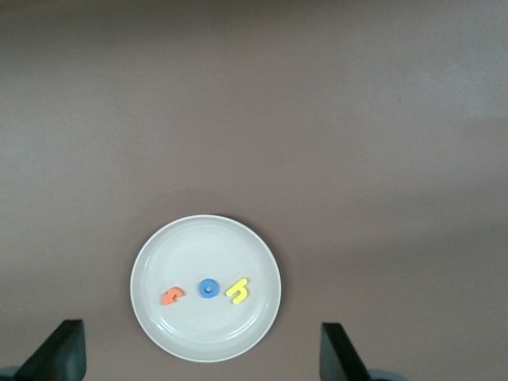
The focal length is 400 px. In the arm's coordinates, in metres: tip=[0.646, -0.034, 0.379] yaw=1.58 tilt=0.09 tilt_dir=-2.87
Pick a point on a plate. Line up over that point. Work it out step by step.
Plate: at (205, 277)
Spot straight below the gripper: (228, 222)
Error right in the image ≈ -0.034 m
Error up in the image ≈ -0.076 m
Image right, in the arm's axes = (cos(yaw), sin(yaw)) = (cos(1.58), sin(1.58)) = (-0.009, 1.000)
Image up, in the arm's axes = (-sin(yaw), cos(yaw)) = (-1.000, -0.009)
Move = error right × image right + error up × image up = -0.034 × (-0.009, 1.000) + (-0.076) × (-1.000, -0.009) = (0.076, -0.033) m
New position = tip + move = (0.646, -0.034) + (0.076, -0.033) = (0.722, -0.067) m
Length of the move = √(0.076² + (-0.033)²) = 0.083 m
Already lined up (within 0.02 m)? 0.083 ≥ 0.02, so no
